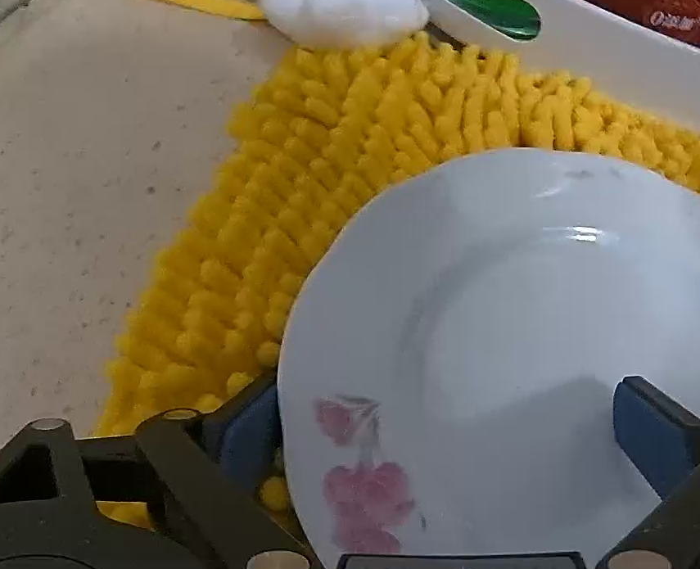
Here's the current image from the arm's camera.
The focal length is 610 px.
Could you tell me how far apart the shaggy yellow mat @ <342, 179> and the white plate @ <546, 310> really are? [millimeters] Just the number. 78
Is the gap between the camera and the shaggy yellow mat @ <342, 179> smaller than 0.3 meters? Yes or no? yes
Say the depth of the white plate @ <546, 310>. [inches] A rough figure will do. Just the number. 6
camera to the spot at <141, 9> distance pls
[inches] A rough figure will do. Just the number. 11
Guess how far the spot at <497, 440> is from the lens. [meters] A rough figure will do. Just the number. 0.14
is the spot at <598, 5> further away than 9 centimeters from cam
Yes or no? yes
